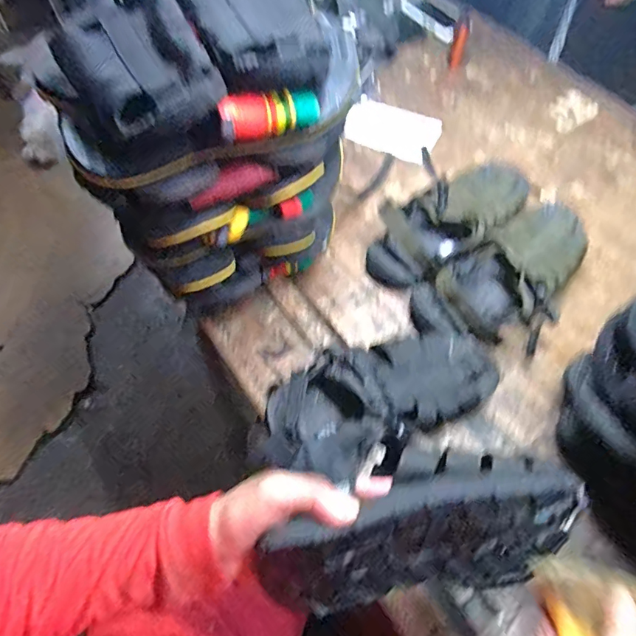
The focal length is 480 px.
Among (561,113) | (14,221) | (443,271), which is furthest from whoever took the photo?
(14,221)

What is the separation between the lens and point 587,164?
0.785 meters

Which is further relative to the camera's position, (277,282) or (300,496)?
(277,282)

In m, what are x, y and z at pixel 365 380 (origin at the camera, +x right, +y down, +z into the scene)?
(0.049, 0.064, 0.492)

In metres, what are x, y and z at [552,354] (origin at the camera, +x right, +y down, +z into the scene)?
(0.300, 0.047, 0.616)

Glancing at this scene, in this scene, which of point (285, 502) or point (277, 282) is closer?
point (285, 502)

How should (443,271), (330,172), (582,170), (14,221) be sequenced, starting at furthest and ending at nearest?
(14,221) > (582,170) > (443,271) > (330,172)

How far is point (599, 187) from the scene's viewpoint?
2.492ft

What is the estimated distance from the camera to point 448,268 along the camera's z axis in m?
0.608

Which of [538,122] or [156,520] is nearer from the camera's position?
[156,520]

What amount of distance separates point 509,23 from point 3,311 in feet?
5.026

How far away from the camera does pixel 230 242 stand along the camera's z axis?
53.5 centimetres

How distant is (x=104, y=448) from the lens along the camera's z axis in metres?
1.244

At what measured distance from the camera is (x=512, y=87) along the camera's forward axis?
2.995ft

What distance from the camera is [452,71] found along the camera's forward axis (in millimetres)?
934

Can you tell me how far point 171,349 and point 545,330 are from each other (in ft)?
3.397

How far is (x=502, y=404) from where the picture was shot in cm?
57.8

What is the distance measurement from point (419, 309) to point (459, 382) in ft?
0.405

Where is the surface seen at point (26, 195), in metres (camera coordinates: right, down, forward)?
(-1.023, -0.431, 1.684)

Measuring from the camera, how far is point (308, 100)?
42.8 centimetres

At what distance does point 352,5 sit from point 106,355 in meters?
1.058

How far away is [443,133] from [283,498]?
715 mm

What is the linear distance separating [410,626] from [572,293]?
1.542ft
